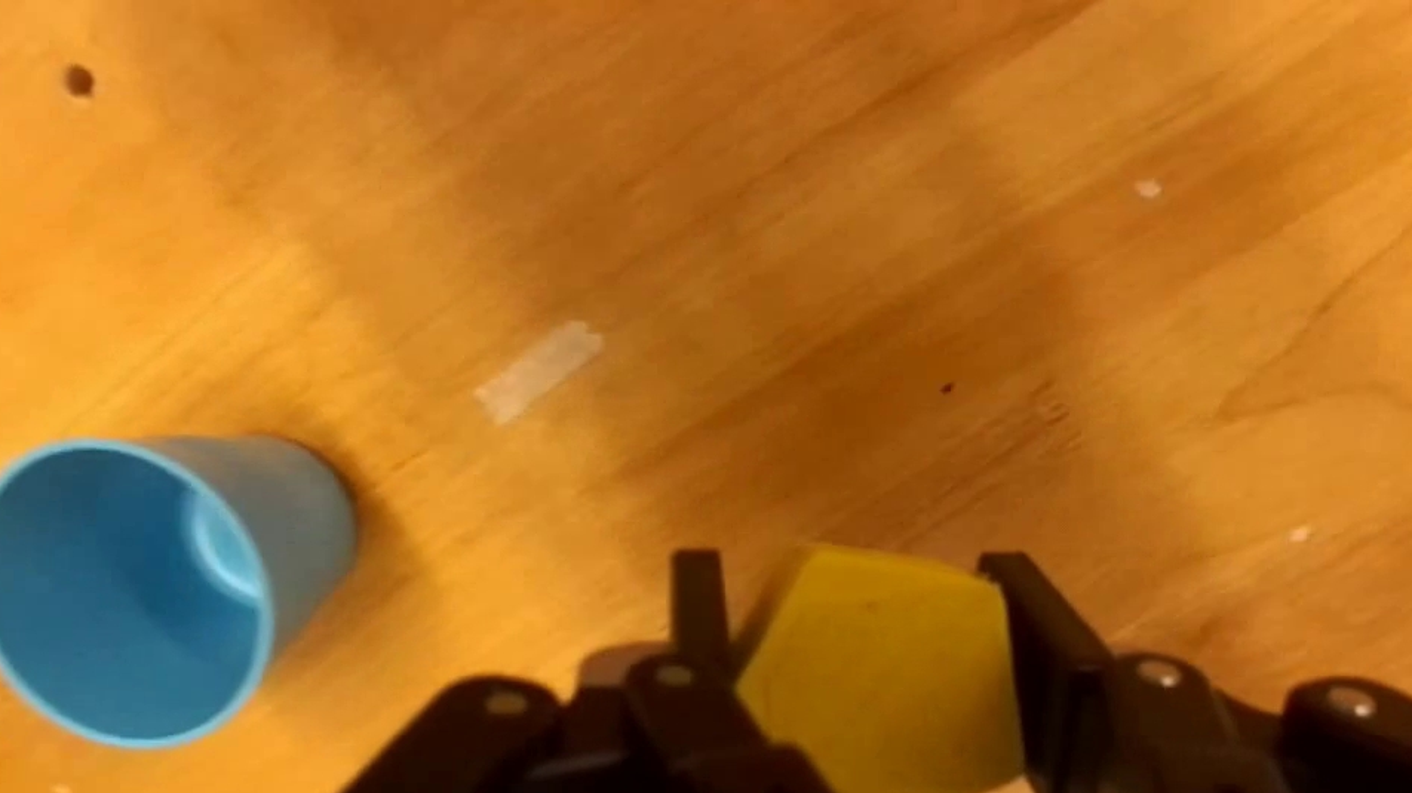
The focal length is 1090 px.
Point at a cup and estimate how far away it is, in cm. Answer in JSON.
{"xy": [162, 546], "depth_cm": 33.5}
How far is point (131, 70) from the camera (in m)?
0.322
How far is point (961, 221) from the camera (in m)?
0.304
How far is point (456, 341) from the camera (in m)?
0.328
